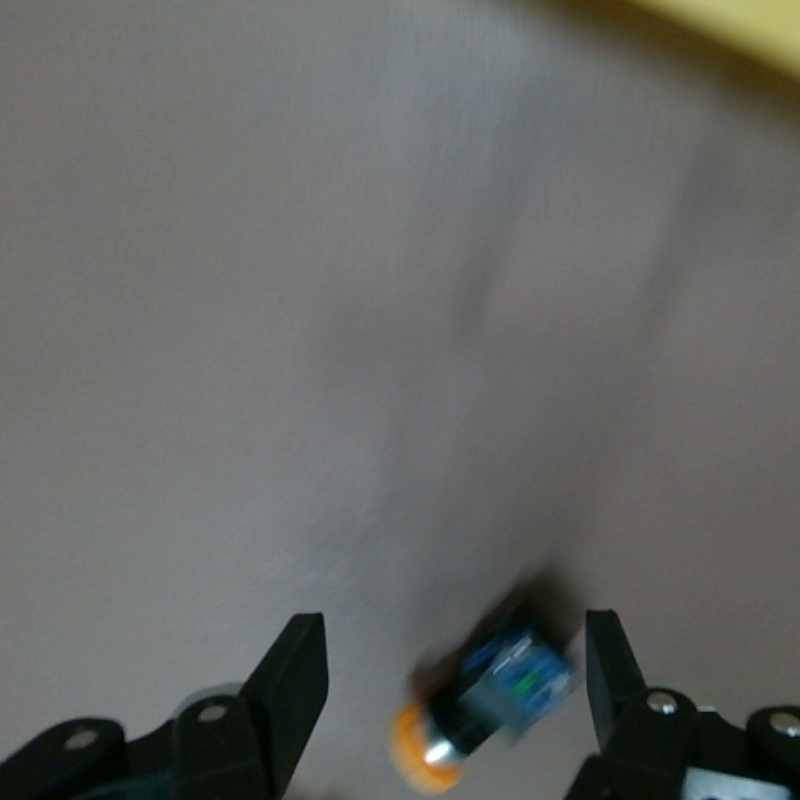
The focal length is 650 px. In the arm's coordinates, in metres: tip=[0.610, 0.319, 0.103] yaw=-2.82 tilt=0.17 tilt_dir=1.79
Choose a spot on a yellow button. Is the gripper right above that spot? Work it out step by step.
Yellow button: pixel (415, 752)
Where the gripper would land: (472, 476)
Error right in the image ≈ -0.024 m
Error up in the image ≈ -0.110 m
Image right, in the arm's axes = (cos(yaw), sin(yaw)) = (cos(-2.82), sin(-2.82)) = (-0.949, -0.316)
Image up, in the arm's axes = (-sin(yaw), cos(yaw)) = (0.316, -0.949)
Move = error right × image right + error up × image up = -0.024 × (-0.949, -0.316) + (-0.110) × (0.316, -0.949) = (-0.012, 0.112) m
Goal = tip + move = (0.610, 0.319) + (-0.012, 0.112) = (0.598, 0.431) m
Length of the move = √((-0.012)² + 0.112²) = 0.113 m
Lined up (within 0.02 m)? 0.113 ≥ 0.02, so no
